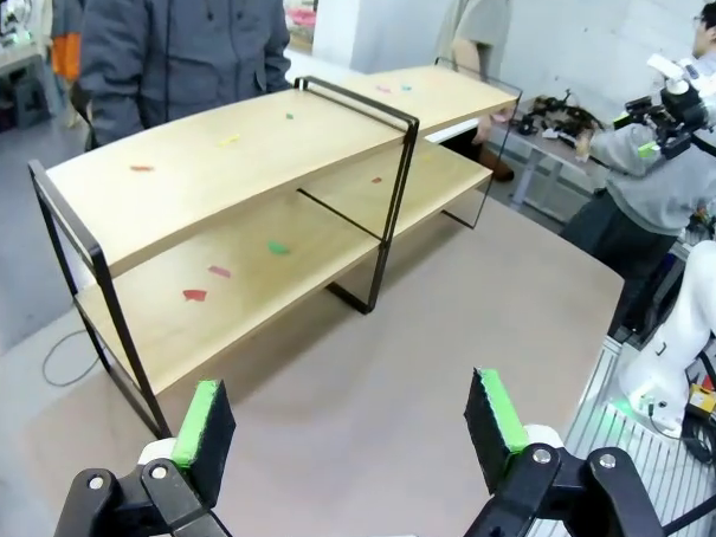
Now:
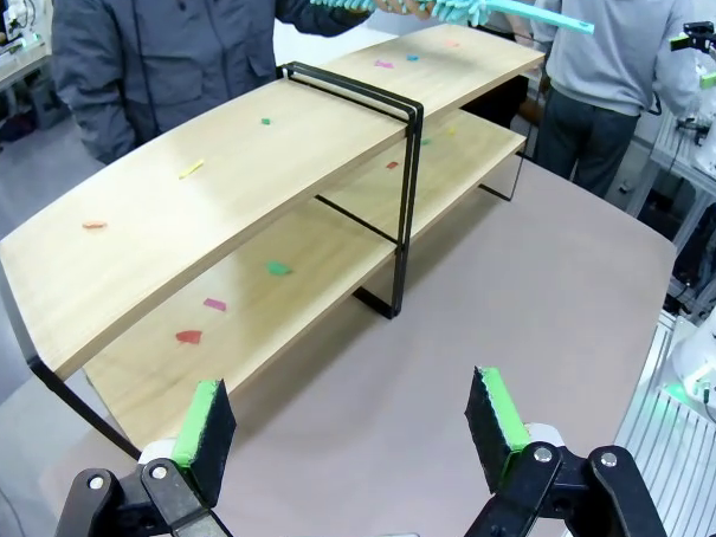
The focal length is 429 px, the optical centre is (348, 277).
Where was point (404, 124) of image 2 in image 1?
[402, 133]
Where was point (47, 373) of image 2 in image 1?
[102, 267]
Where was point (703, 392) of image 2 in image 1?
[648, 406]
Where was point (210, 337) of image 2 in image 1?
[213, 297]
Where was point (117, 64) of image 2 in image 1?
[142, 60]
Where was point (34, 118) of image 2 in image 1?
[14, 116]
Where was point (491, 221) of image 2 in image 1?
[457, 244]
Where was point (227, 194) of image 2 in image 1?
[262, 160]
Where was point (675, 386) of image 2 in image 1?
[621, 401]
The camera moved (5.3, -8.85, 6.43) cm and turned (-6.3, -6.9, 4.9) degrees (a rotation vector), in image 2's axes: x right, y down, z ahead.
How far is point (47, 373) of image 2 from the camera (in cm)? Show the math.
Same point in image 1: (102, 267)
Lens distortion: too large to triangulate
Estimated depth ≈ 22.8 cm
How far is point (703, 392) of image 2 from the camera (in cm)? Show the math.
Same point in image 1: (648, 406)
Lens distortion: too large to triangulate
Estimated depth ≈ 65.7 cm
